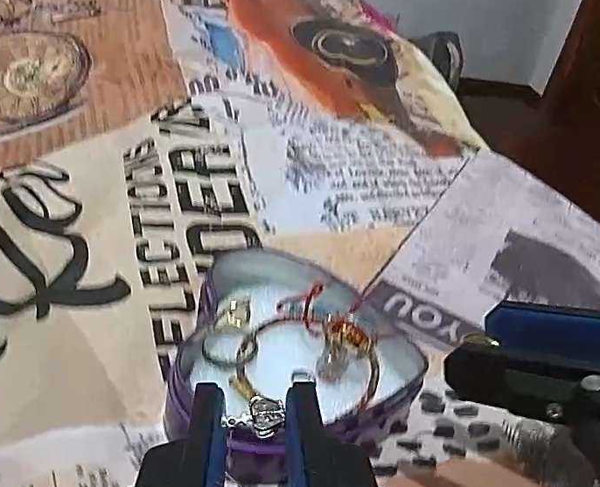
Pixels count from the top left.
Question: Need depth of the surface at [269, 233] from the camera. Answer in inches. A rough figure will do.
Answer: 12 in.

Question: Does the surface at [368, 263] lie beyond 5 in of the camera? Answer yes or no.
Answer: Yes.

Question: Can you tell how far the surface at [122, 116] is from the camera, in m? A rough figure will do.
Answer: 0.47 m.

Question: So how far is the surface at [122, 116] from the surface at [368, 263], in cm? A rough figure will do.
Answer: 29 cm.

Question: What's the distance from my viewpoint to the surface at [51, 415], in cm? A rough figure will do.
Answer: 19 cm.

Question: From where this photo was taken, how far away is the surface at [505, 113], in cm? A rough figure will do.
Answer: 210 cm.

